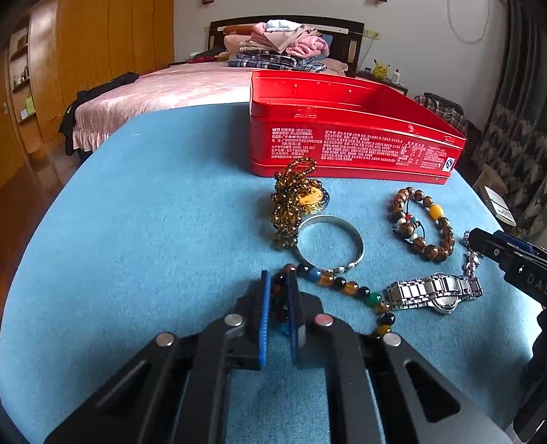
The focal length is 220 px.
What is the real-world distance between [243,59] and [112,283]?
1530mm

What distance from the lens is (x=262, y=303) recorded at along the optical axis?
3.19 inches

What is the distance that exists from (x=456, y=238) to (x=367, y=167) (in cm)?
11.2

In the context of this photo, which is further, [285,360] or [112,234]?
[112,234]

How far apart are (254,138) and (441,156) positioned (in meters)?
0.201

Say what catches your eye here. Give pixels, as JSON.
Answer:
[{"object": "multicolour bead strand", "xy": [344, 286]}]

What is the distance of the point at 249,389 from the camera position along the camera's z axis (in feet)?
0.270

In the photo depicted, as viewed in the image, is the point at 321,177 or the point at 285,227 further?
the point at 321,177

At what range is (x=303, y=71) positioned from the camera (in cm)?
107.1

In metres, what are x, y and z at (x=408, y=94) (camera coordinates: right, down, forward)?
(1.365, -1.312, 1.676)

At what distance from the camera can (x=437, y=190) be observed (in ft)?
0.675

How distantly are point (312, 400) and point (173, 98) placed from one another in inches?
30.02

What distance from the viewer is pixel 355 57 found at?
164.9 centimetres

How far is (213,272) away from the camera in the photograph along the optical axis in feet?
0.418

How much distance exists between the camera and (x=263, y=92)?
0.331 meters

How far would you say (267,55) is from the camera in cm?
109.1

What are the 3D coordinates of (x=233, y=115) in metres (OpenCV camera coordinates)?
(-0.064, -0.166, 0.315)

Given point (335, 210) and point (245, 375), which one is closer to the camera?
point (245, 375)
